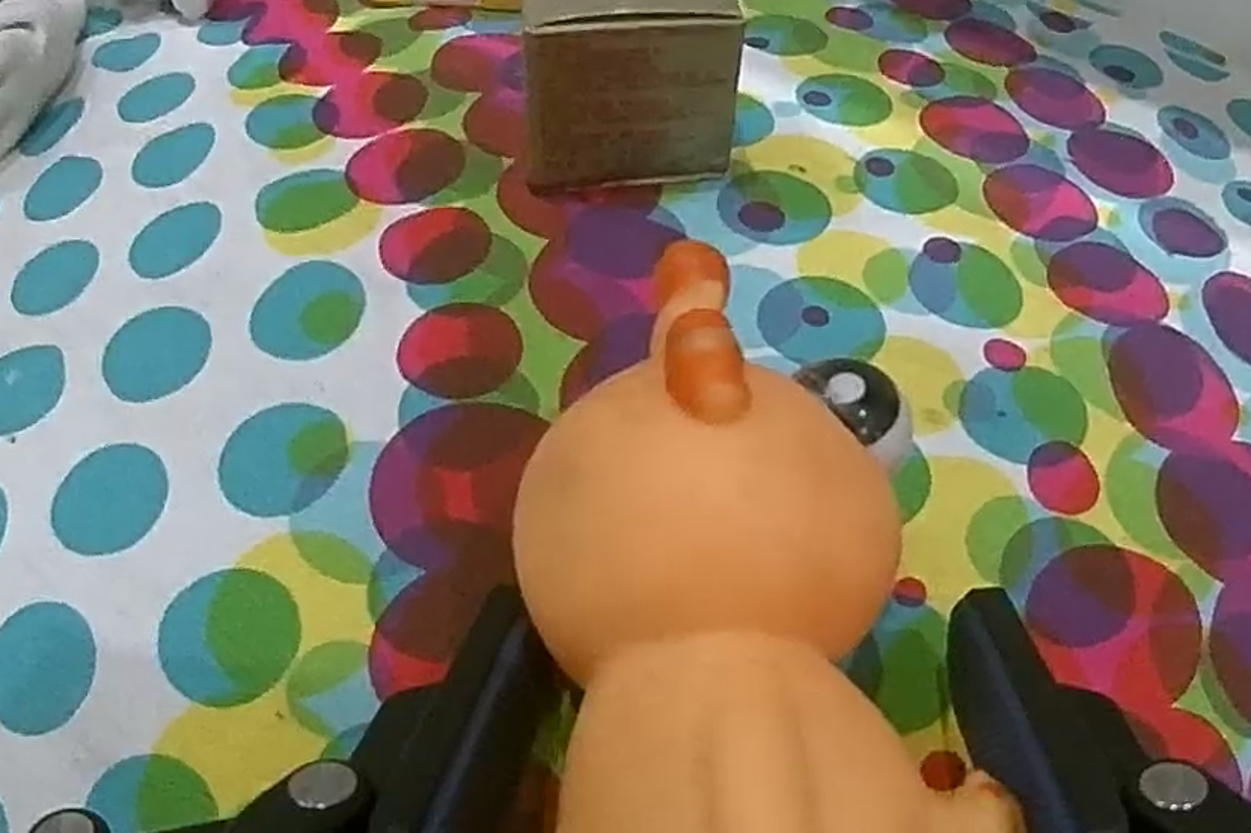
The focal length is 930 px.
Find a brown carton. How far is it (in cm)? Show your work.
Pixel: (630, 12)
Endpoints: (523, 58), (740, 52)
Apparent size = sqrt((740 - 523)^2 + (58 - 52)^2) = 217 px
Actual size ≈ 4.2 cm
Depth = focal length * actual size / apparent size = 930 * 4.2 / 217 = 18.0 cm
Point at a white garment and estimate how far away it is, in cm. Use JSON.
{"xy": [3, 61], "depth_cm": 18.1}
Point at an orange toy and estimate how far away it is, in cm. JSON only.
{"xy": [706, 529], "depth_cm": 9.1}
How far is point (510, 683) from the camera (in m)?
0.097
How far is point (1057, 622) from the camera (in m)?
0.138
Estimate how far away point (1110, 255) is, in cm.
19.9
